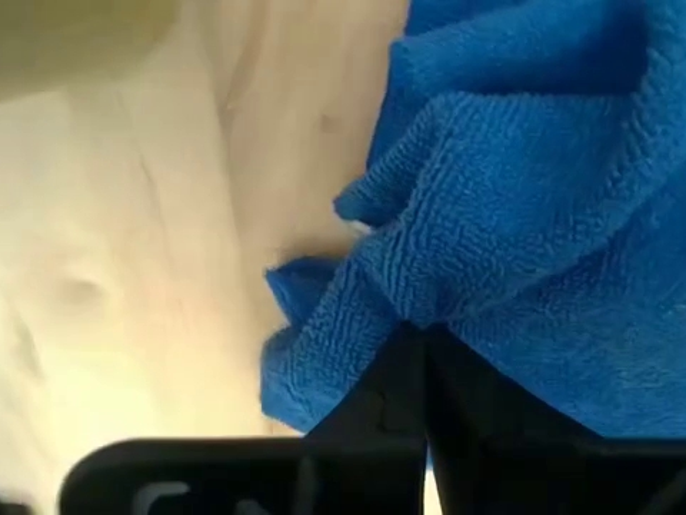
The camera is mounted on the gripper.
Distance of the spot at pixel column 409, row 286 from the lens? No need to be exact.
roughly 11 cm
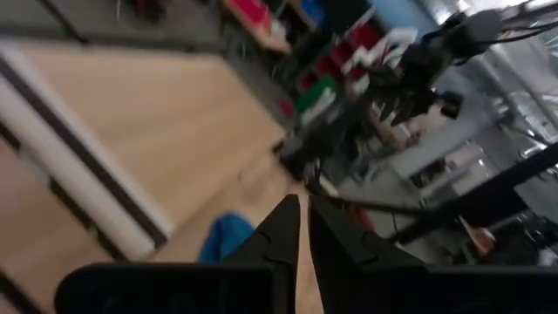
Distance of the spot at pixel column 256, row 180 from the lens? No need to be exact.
roughly 66 cm
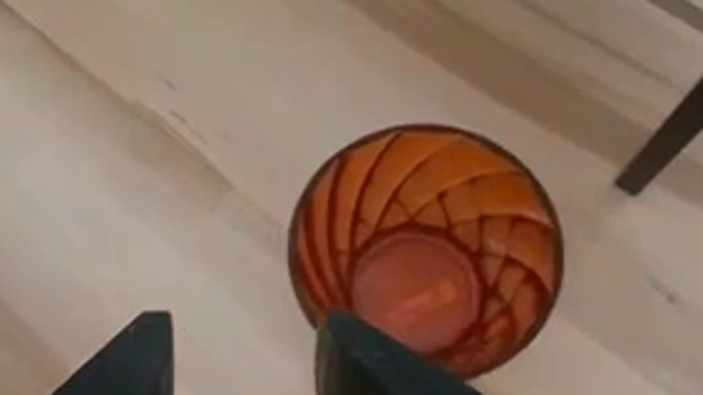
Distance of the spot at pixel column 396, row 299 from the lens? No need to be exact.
roughly 38 cm
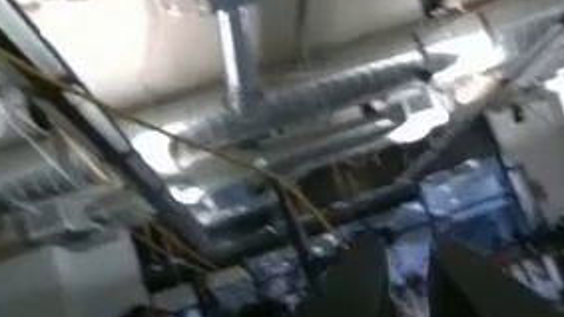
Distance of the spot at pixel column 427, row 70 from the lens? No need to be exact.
roughly 532 cm
